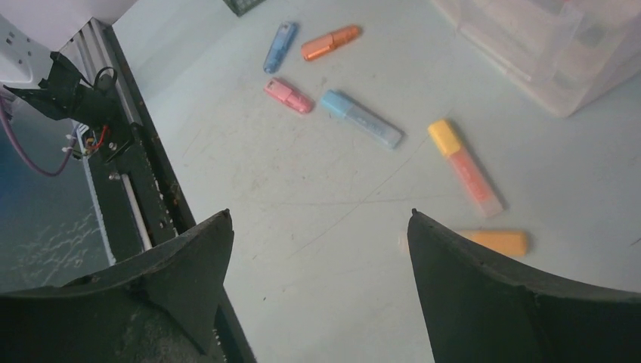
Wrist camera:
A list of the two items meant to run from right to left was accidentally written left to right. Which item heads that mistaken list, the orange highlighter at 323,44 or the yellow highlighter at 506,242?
The orange highlighter.

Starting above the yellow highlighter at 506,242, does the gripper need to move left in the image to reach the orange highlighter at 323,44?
Yes.

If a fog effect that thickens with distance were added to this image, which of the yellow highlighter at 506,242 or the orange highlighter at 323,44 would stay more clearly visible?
The yellow highlighter.

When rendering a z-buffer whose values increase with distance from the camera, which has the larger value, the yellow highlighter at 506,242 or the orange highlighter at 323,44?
The orange highlighter.

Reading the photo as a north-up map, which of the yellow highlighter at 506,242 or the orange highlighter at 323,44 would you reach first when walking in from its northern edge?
The orange highlighter.

